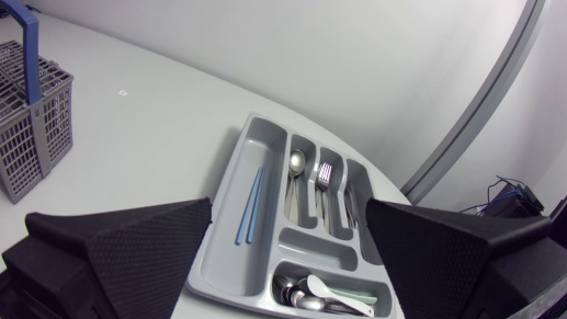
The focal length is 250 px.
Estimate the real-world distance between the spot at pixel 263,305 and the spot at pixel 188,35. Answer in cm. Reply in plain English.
~68.6 centimetres
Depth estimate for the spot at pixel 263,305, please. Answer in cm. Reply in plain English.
Close to 23.7 centimetres.
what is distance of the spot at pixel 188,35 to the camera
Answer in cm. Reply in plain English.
About 61.7 centimetres.
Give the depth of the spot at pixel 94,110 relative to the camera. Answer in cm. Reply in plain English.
35.6 centimetres from the camera.
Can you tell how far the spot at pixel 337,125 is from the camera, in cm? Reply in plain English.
Maybe 80.2 centimetres.
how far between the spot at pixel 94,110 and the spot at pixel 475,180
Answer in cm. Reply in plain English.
Roughly 141.0 centimetres.
